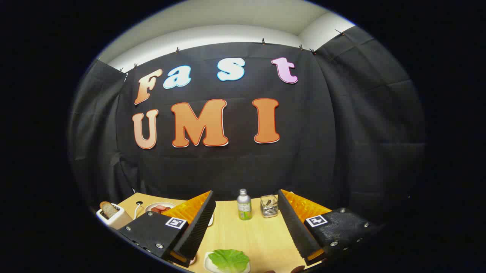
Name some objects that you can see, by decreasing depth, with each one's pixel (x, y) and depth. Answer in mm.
1. pink letter: [283, 66], 764 mm
2. orange letter: [267, 133], 761 mm
3. blue letter: [233, 70], 724 mm
4. orange letter: [210, 118], 720 mm
5. orange letter: [144, 143], 713 mm
6. blue letter: [182, 79], 699 mm
7. clear glass container: [269, 208], 484 mm
8. silver-capped bottle: [243, 200], 456 mm

